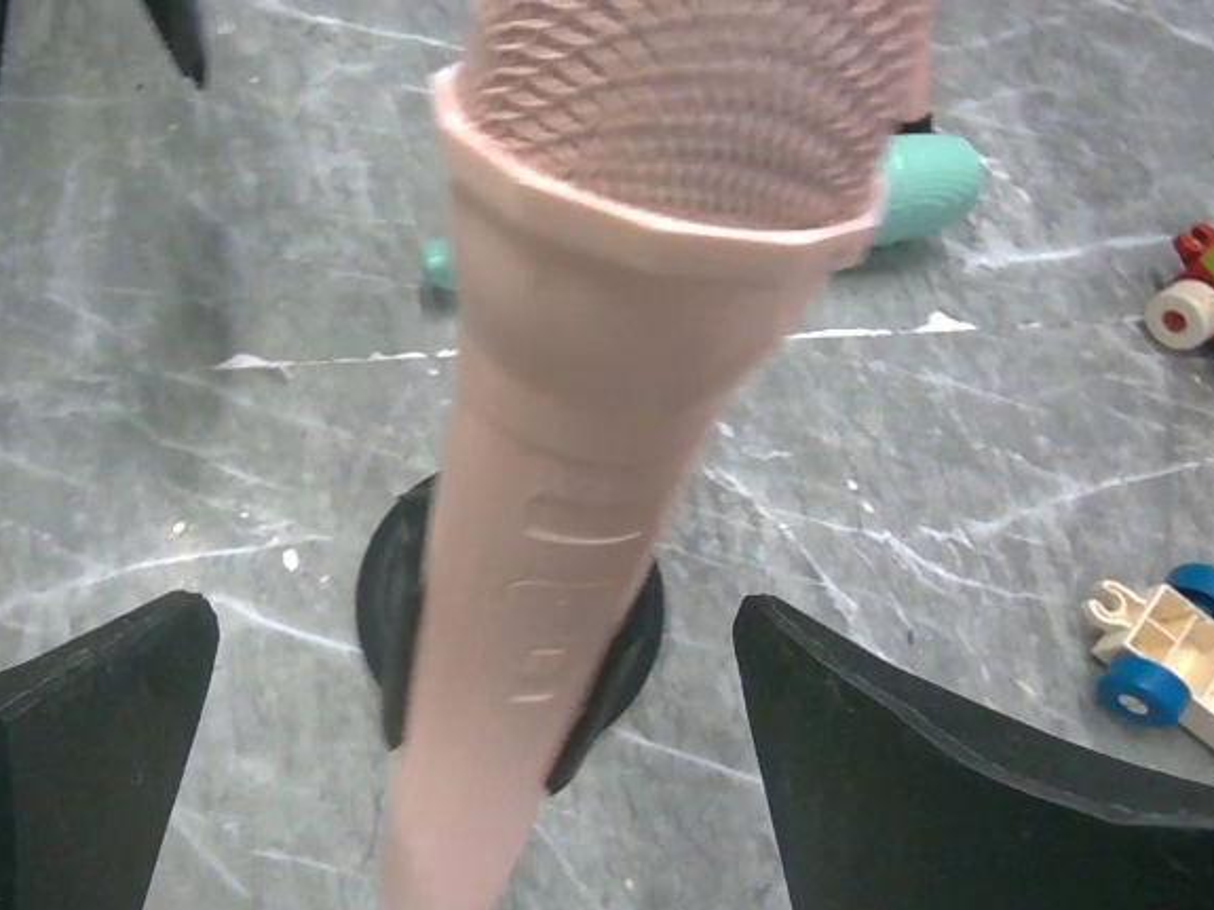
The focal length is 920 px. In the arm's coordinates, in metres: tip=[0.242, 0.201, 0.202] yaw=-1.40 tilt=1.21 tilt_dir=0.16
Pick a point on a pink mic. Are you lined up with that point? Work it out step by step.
Pink mic: at (583, 486)
Where the gripper would land if it went straight down: (467, 617)
Gap right in the image ≈ 0.015 m
Gap up in the image ≈ 0.008 m
Image right, in the arm's axes = (cos(yaw), sin(yaw)) = (cos(-1.40), sin(-1.40)) = (0.170, -0.985)
Image up, in the arm's axes = (-sin(yaw), cos(yaw)) = (0.985, 0.170)
Move = gap right · image right + gap up · image up = 0.015 · (0.170, -0.985) + 0.008 · (0.985, 0.170) = (0.010, -0.013) m
New position = tip + move = (0.242, 0.201) + (0.010, -0.013) = (0.252, 0.188) m
Distance to move = √(0.010² + (-0.013)²) = 0.016 m
Lined up (within 0.02 m)? 0.016 < 0.02, so yes
